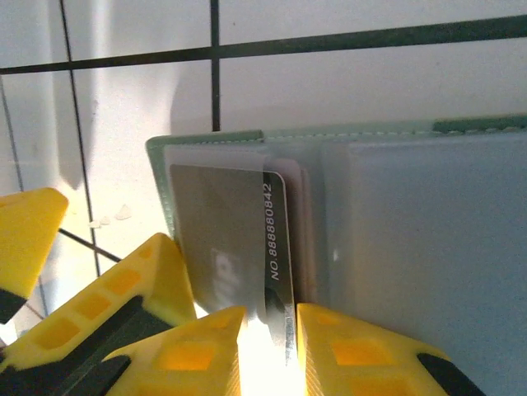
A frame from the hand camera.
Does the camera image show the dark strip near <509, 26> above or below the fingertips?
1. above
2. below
1. above
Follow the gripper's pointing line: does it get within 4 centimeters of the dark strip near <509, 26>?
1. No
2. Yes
1. No
